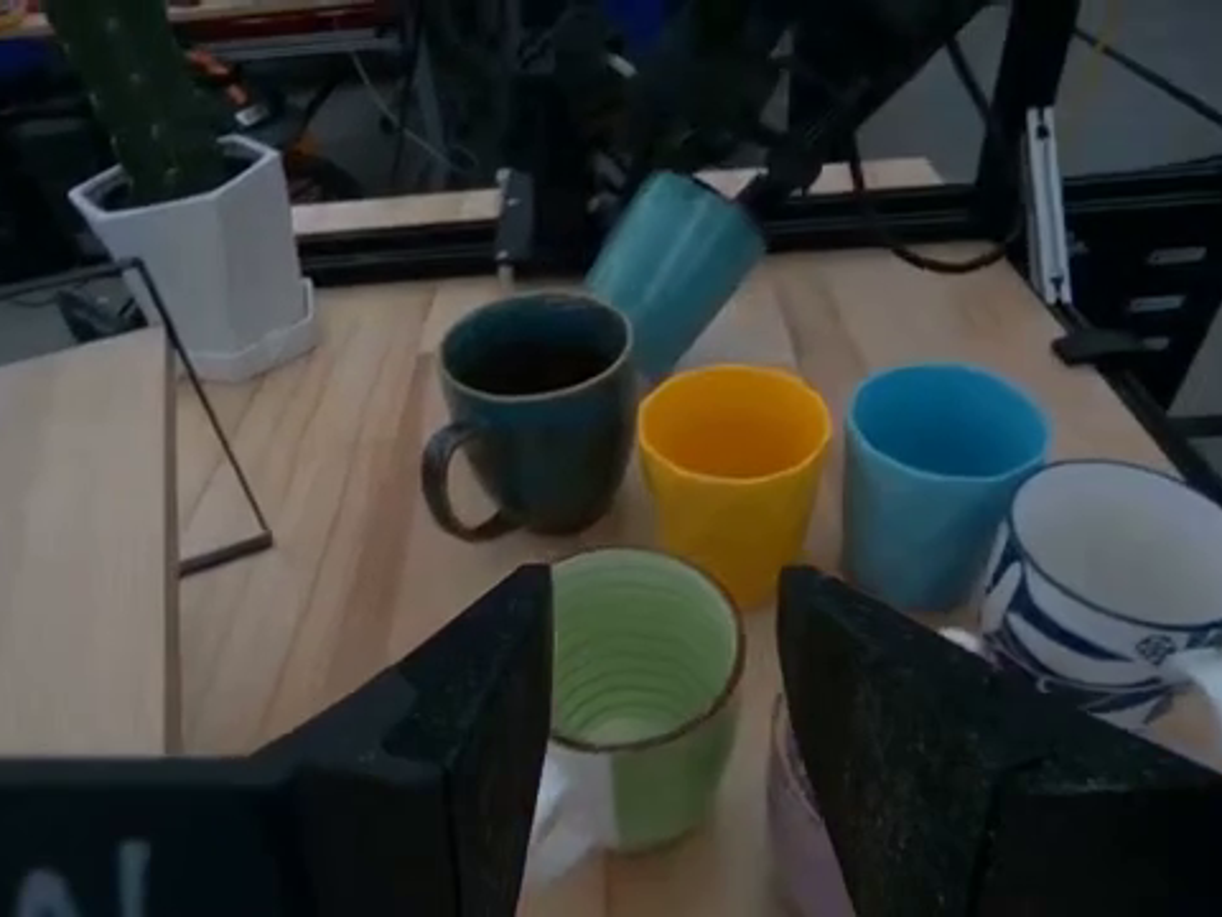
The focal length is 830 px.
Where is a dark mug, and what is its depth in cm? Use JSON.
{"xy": [543, 457], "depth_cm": 40.2}
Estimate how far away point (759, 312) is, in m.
0.640
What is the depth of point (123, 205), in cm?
58.3
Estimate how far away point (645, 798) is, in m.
0.274
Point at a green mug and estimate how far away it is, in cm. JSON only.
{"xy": [645, 622], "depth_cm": 32.0}
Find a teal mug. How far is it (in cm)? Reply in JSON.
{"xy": [686, 245], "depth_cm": 48.1}
